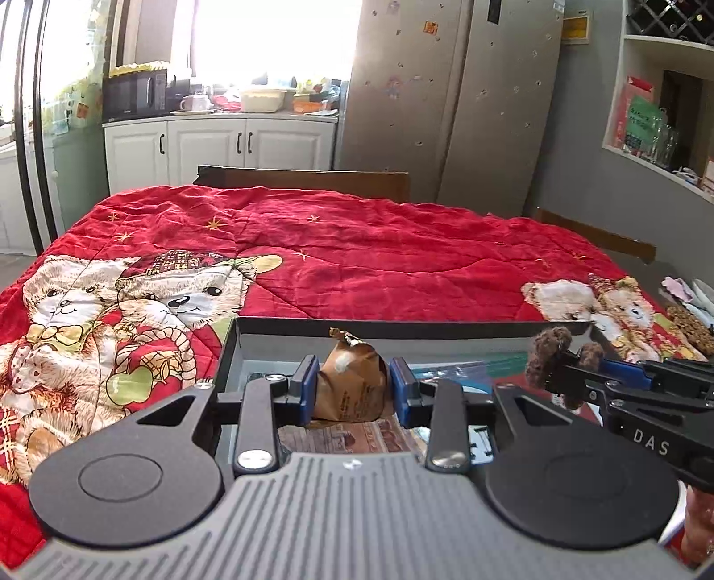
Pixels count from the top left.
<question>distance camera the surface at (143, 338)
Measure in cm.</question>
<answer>About 22.6 cm</answer>
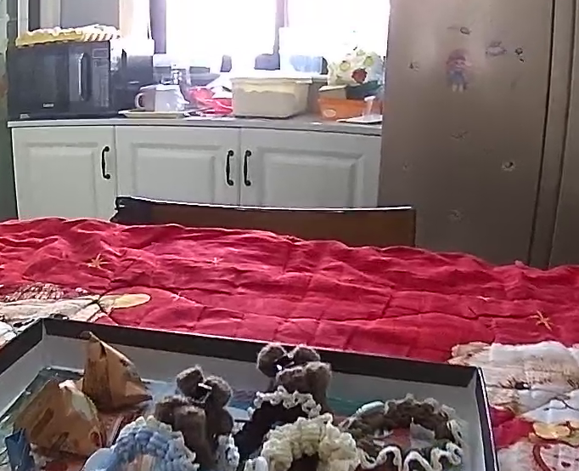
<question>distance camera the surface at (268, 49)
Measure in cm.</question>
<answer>About 233.7 cm</answer>
